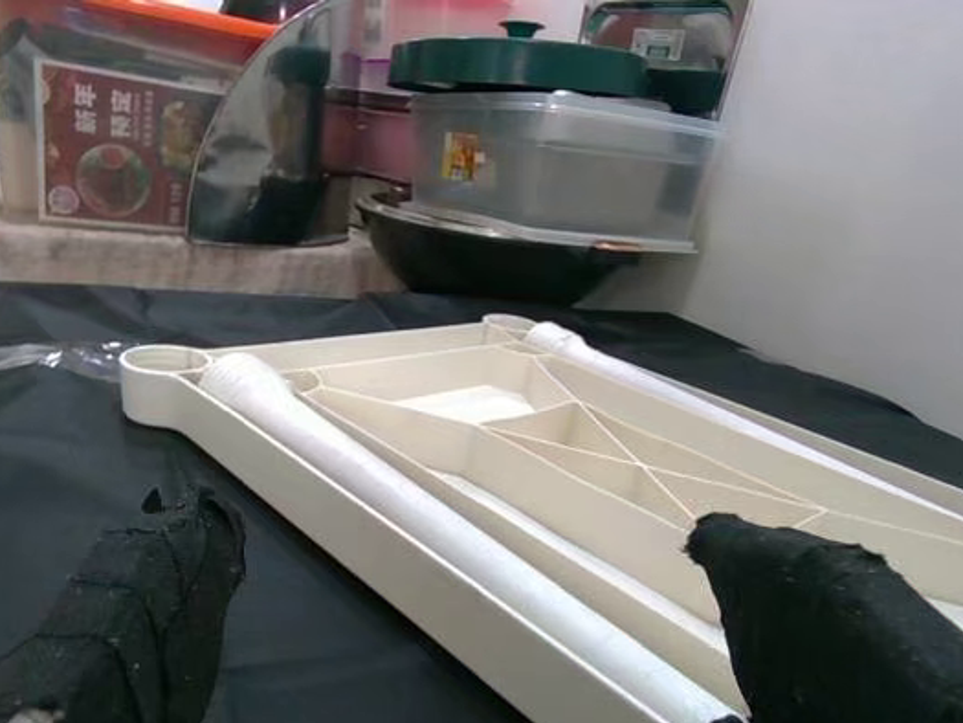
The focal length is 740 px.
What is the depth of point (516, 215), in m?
0.80
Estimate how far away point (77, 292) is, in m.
0.66
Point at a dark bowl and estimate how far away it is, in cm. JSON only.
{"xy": [433, 255], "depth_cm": 82.9}
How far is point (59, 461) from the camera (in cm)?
38.1
